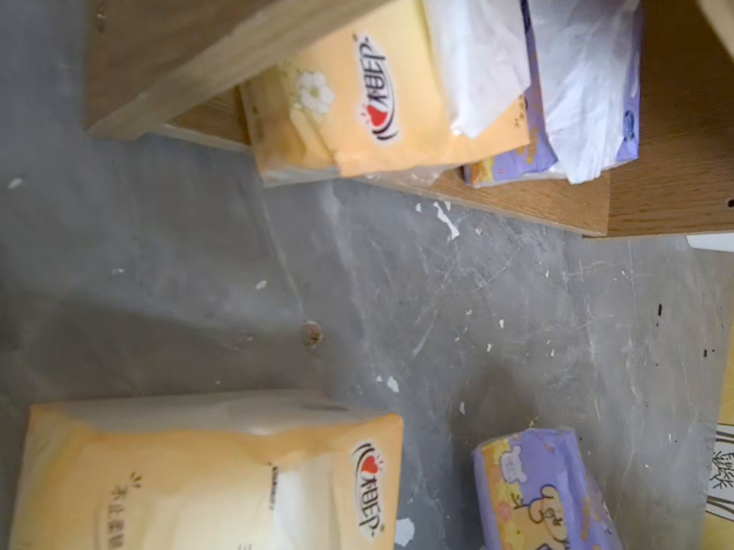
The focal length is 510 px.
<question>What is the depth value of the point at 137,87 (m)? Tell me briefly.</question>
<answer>0.137 m or so.</answer>
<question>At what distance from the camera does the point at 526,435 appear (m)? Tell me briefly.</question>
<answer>Somewhere near 0.237 m.</answer>
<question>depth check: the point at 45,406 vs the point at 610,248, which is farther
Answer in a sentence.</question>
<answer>The point at 610,248 is the more distant one.</answer>
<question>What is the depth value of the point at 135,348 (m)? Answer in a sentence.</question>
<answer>It's roughly 0.180 m from the lens.</answer>
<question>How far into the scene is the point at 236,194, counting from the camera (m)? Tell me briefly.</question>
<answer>Roughly 0.200 m from the viewpoint.</answer>
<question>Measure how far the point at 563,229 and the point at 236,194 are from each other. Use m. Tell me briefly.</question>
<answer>roughly 0.215 m</answer>
